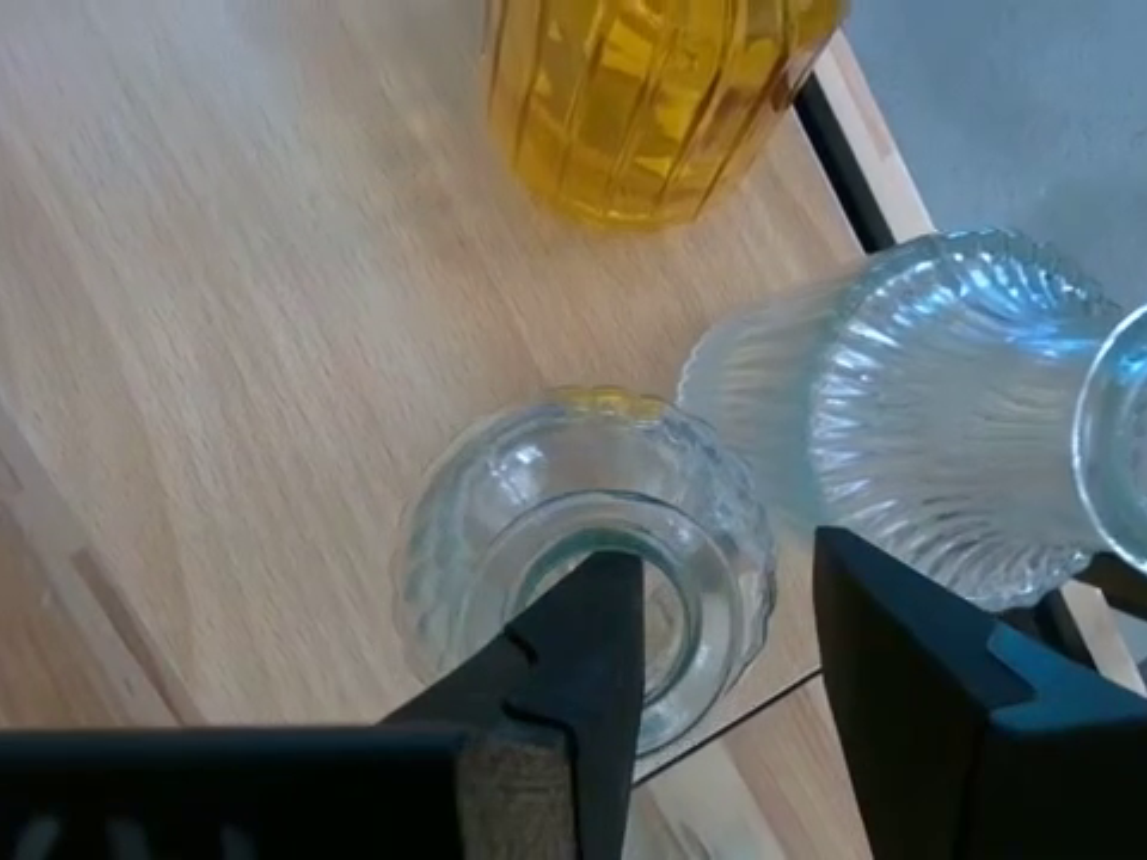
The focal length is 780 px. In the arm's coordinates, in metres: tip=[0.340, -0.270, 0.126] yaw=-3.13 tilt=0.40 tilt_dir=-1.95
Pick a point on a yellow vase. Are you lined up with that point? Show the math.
Yellow vase: pixel (643, 87)
Going straight down, the gripper lands at: (731, 562)
Offset right in the image ≈ -0.011 m
Offset up in the image ≈ 0.071 m
Image right, in the arm's axes = (cos(yaw), sin(yaw)) = (cos(-3.13), sin(-3.13)) = (-1.000, -0.012)
Image up, in the arm's axes = (-sin(yaw), cos(yaw)) = (0.012, -1.000)
Move = offset right · image right + offset up · image up = -0.011 · (-1.000, -0.012) + 0.071 · (0.012, -1.000) = (0.012, -0.071) m
New position = tip + move = (0.340, -0.270) + (0.012, -0.071) = (0.352, -0.341) m
Length of the move = √(0.012² + (-0.071)²) = 0.072 m
Lined up (within 0.02 m)? 0.072 ≥ 0.02, so no
